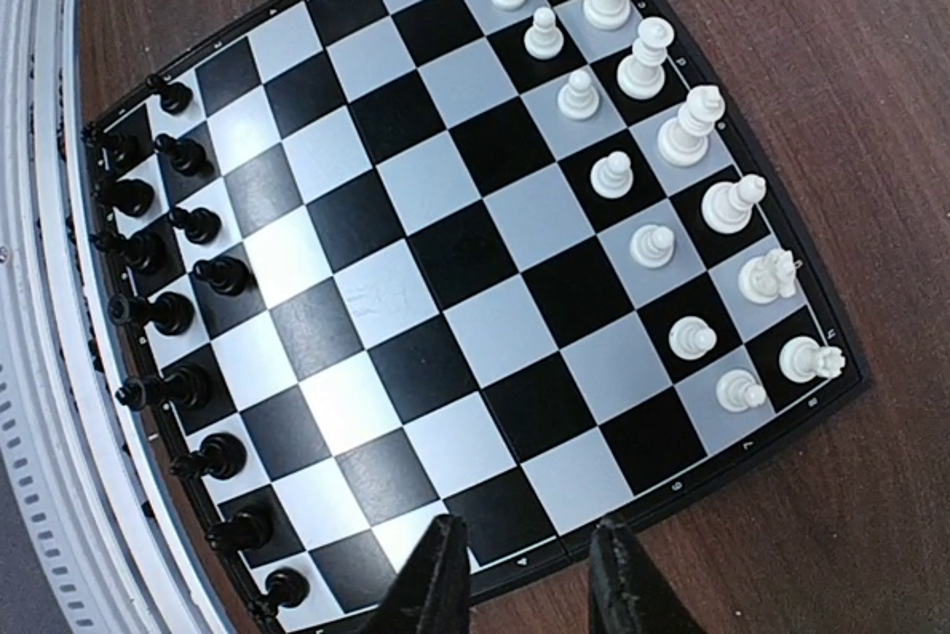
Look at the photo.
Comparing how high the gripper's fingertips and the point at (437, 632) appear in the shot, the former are higher.
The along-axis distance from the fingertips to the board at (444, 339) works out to 10.3 centimetres.
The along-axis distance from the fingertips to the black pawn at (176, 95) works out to 15.9 centimetres.
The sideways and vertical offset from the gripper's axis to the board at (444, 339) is 2.9 centimetres to the left and 2.2 centimetres down.
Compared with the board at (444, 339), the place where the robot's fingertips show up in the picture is lower.
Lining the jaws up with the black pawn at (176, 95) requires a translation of 16.2 centimetres to the left and 6.7 centimetres up.
